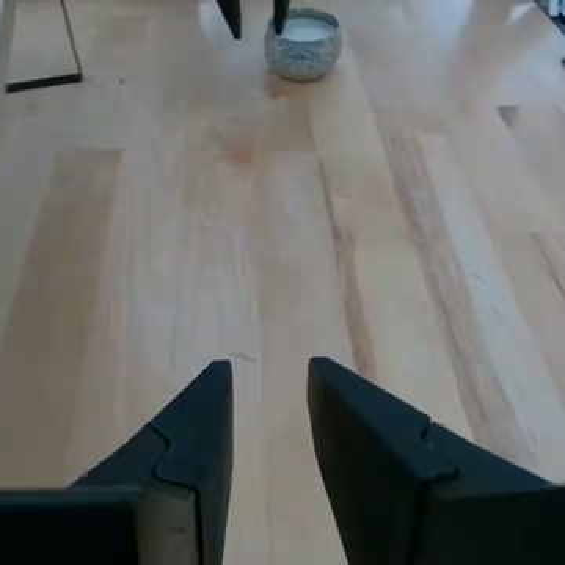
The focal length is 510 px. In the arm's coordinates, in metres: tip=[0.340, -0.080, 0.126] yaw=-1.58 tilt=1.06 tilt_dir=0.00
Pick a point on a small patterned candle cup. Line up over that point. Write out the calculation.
Small patterned candle cup: pixel (305, 47)
Going straight down, the gripper lands at: (248, 541)
Offset right in the image: about 0.057 m
Offset up in the image: about 0.348 m
Image right, in the arm's axes = (cos(yaw), sin(yaw)) = (cos(-1.58), sin(-1.58)) = (-0.009, -1.000)
Image up, in the arm's axes = (-sin(yaw), cos(yaw)) = (1.000, -0.009)
Move = offset right * image right + offset up * image up = 0.057 * (-0.009, -1.000) + 0.348 * (1.000, -0.009) = (0.347, -0.060) m
Target = tip + move = (0.340, -0.080) + (0.347, -0.060) = (0.687, -0.140) m
Distance to move = sqrt(0.347^2 + (-0.060)^2) = 0.352 m
Already lined up (within 0.02 m)? 0.352 >= 0.02, so no
